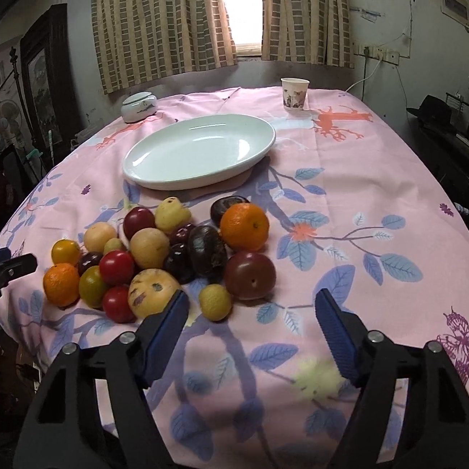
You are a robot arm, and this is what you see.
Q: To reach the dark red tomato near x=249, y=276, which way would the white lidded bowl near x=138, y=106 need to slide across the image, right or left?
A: Right
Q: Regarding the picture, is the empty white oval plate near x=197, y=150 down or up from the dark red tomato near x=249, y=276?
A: Up
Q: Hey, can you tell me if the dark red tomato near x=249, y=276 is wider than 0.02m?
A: Yep
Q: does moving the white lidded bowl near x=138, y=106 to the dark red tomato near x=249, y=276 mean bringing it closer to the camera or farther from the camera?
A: Closer
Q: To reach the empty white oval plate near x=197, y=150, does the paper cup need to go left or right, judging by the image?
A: Left
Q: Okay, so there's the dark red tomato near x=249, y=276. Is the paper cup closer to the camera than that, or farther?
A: Farther
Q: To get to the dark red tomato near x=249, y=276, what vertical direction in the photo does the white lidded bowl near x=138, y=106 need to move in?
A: Down
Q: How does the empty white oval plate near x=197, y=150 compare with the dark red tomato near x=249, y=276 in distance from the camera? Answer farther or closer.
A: Farther
